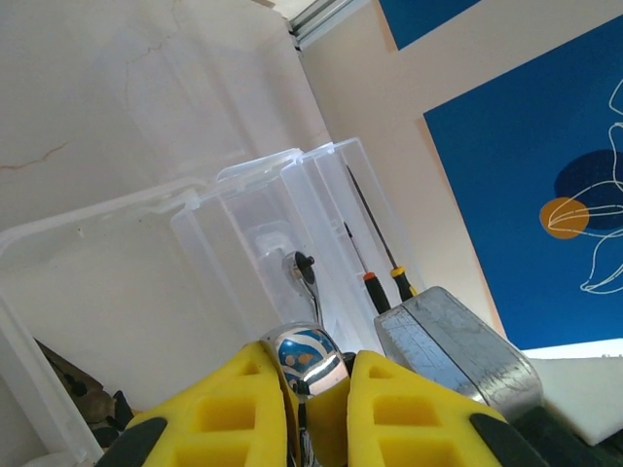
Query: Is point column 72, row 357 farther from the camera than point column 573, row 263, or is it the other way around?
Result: point column 573, row 263
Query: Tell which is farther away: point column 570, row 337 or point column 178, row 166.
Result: point column 570, row 337
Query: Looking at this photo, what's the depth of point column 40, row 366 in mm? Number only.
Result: 175
